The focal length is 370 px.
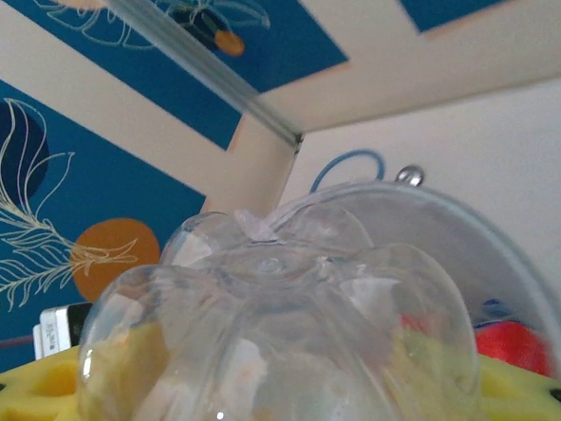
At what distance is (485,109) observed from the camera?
556 mm

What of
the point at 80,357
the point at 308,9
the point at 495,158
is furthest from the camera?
the point at 308,9

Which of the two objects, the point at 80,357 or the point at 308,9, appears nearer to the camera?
the point at 80,357

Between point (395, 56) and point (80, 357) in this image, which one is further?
point (395, 56)

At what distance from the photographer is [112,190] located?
0.653 meters

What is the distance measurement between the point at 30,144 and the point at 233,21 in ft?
1.269

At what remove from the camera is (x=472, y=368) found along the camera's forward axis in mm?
72

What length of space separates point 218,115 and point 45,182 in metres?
0.360

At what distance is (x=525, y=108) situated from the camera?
51.3 centimetres

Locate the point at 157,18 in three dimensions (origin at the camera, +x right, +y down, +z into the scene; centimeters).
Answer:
(-22.5, -35.0, 67.2)

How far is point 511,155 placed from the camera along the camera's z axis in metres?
0.497

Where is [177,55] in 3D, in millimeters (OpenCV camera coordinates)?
(-201, -302, 719)

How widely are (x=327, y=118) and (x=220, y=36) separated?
277 mm

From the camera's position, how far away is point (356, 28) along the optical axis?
0.566 metres

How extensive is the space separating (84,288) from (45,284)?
61mm

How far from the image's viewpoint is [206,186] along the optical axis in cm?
77.6

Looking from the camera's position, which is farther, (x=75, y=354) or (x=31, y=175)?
(x=31, y=175)

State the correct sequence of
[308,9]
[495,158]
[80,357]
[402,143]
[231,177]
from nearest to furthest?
[80,357] → [495,158] → [308,9] → [402,143] → [231,177]

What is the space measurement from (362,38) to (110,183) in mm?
484

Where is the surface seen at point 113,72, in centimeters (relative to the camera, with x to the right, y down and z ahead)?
(-29.6, -24.5, 65.1)

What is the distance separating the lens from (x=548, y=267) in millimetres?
411

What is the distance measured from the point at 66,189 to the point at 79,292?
0.175 metres

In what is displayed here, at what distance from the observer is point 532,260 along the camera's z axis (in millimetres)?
425
